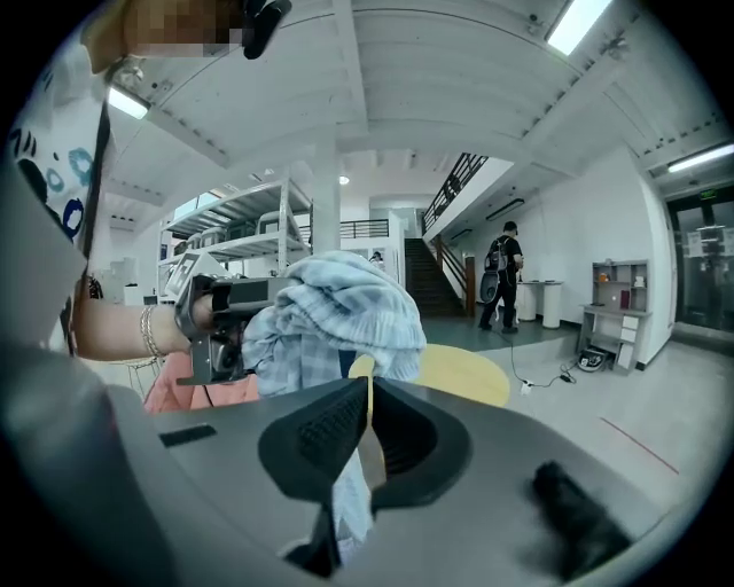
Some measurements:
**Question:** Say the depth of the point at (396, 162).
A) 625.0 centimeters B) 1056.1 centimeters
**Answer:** A

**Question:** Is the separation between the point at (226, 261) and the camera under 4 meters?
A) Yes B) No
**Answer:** A

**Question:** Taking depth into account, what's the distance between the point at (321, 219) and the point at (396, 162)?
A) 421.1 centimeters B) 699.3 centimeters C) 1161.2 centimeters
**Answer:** B

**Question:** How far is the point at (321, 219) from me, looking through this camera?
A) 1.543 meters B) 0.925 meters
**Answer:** A

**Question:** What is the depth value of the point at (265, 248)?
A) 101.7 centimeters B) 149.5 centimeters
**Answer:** B

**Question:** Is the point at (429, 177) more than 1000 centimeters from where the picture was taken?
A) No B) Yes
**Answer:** A

